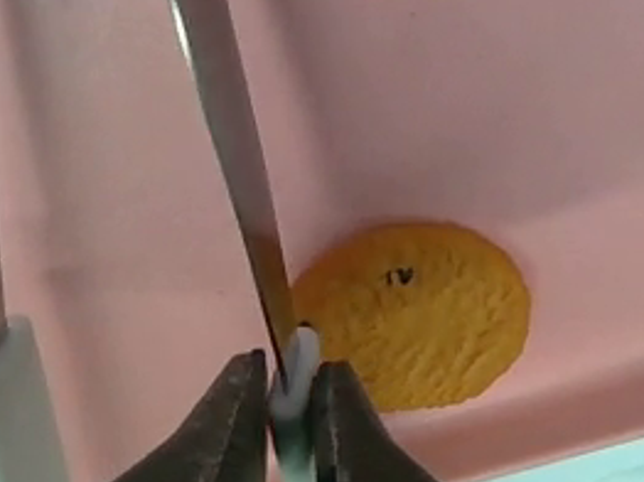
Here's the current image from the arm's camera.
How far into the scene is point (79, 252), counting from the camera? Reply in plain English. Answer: The camera is 159 mm from point (79, 252).
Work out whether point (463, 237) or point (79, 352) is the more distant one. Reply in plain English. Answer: Probably point (79, 352).
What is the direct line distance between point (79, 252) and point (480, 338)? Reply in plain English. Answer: That's roughly 68 mm.
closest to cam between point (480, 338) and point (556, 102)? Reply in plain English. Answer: Point (556, 102) is in front.
